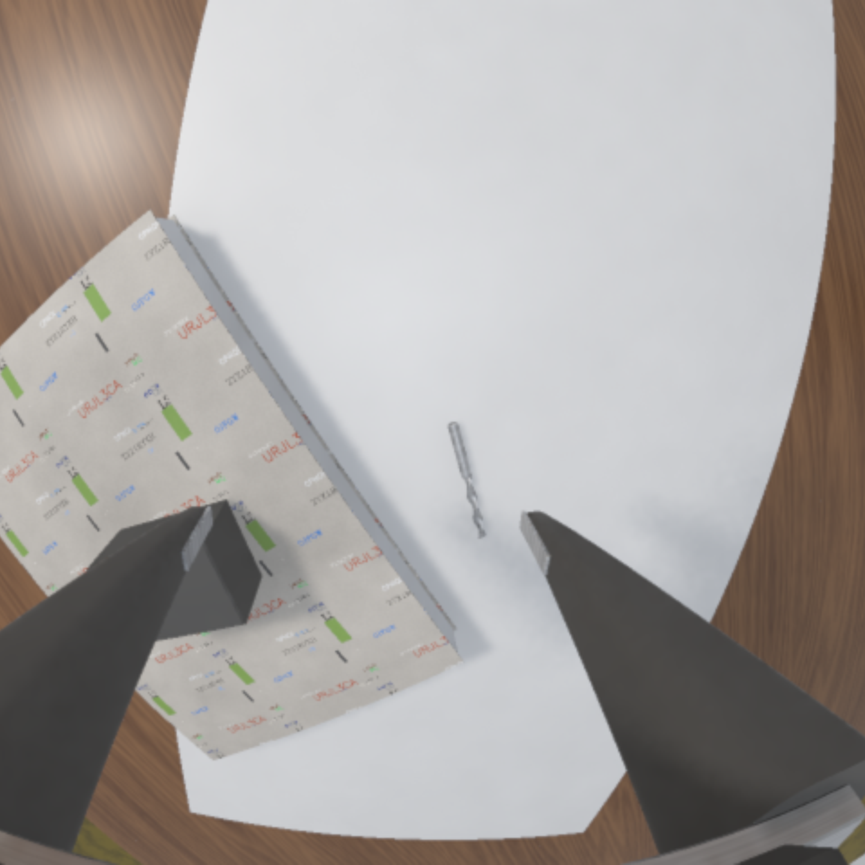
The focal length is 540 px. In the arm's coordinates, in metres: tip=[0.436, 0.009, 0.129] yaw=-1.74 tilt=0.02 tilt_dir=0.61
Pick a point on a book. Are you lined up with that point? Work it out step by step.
Book: pixel (170, 437)
Spot straight below the gripper: (370, 410)
Gap right in the image: about -0.081 m
Gap up in the image: about -0.005 m
Image right, in the arm's axes = (cos(yaw), sin(yaw)) = (cos(-1.74), sin(-1.74)) = (-0.168, -0.986)
Image up, in the arm's axes = (-sin(yaw), cos(yaw)) = (0.986, -0.168)
Move = gap right * image right + gap up * image up = -0.081 * (-0.168, -0.986) + (-0.005) * (0.986, -0.168) = (0.009, 0.081) m
Goal = tip + move = (0.436, 0.009) + (0.009, 0.081) = (0.445, 0.090) m
Length of the move = sqrt(0.009^2 + 0.081^2) = 0.081 m
Lined up (within 0.02 m)? 0.081 >= 0.02, so no
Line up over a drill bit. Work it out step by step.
Drill bit: pixel (465, 474)
Spot straight below the gripper: (370, 410)
Gap right in the image: about 0.043 m
Gap up in the image: about -0.027 m
Image right, in the arm's axes = (cos(yaw), sin(yaw)) = (cos(-1.74), sin(-1.74)) = (-0.168, -0.986)
Image up, in the arm's axes = (-sin(yaw), cos(yaw)) = (0.986, -0.168)
Move = gap right * image right + gap up * image up = 0.043 * (-0.168, -0.986) + (-0.027) * (0.986, -0.168) = (-0.034, -0.038) m
Goal = tip + move = (0.436, 0.009) + (-0.034, -0.038) = (0.402, -0.029) m
Length of the move = sqrt((-0.034)^2 + (-0.038)^2) = 0.051 m
Already lined up (within 0.02 m)? 0.051 >= 0.02, so no
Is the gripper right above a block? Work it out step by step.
Block: pixel (209, 579)
Spot straight below the gripper: (370, 410)
Gap right in the image: about -0.058 m
Gap up in the image: about -0.047 m
Image right, in the arm's axes = (cos(yaw), sin(yaw)) = (cos(-1.74), sin(-1.74)) = (-0.168, -0.986)
Image up, in the arm's axes = (-sin(yaw), cos(yaw)) = (0.986, -0.168)
Move = gap right * image right + gap up * image up = -0.058 * (-0.168, -0.986) + (-0.047) * (0.986, -0.168) = (-0.037, 0.065) m
Goal = tip + move = (0.436, 0.009) + (-0.037, 0.065) = (0.399, 0.074) m
Length of the move = sqrt((-0.037)^2 + 0.065^2) = 0.075 m
Lined up (within 0.02 m)? 0.075 >= 0.02, so no
